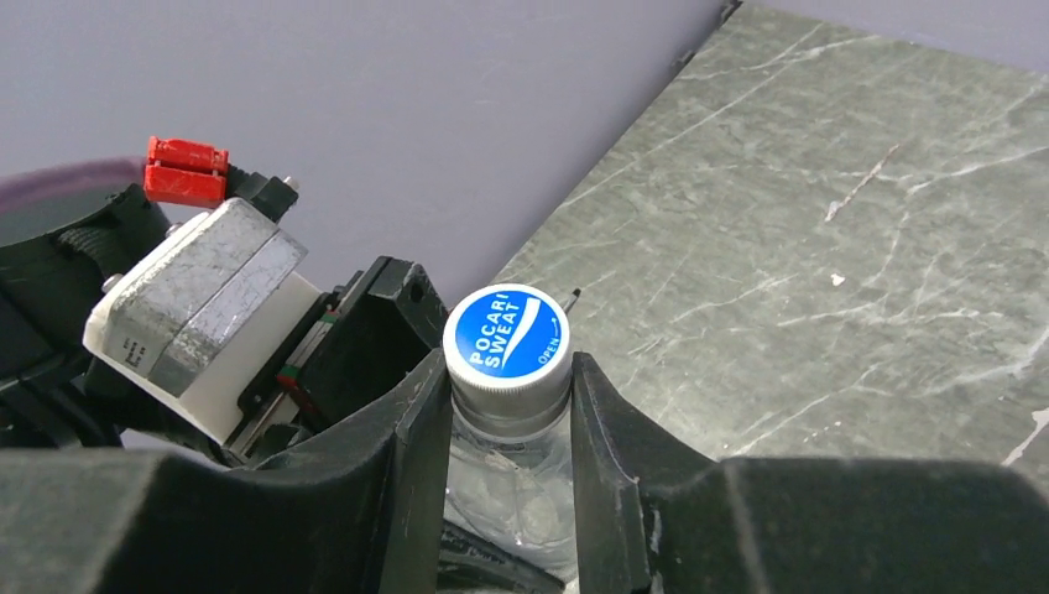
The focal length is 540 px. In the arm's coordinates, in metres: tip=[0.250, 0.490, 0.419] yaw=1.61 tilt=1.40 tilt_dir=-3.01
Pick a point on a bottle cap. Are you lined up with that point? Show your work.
Bottle cap: at (507, 352)
Going straight down, the gripper lands at: (513, 361)
Gap right in the image ≈ 0.015 m
Gap up in the image ≈ -0.011 m
Image right, in the arm's axes = (cos(yaw), sin(yaw)) = (cos(1.61), sin(1.61)) = (-0.039, 0.999)
Image up, in the arm's axes = (-sin(yaw), cos(yaw)) = (-0.999, -0.039)
Move = gap right × image right + gap up × image up = 0.015 × (-0.039, 0.999) + (-0.011) × (-0.999, -0.039) = (0.010, 0.015) m
Target = tip + move = (0.250, 0.490) + (0.010, 0.015) = (0.260, 0.505) m
Distance to move = √(0.010² + 0.015²) = 0.018 m
Lined up (within 0.02 m)? 0.018 < 0.02, so yes
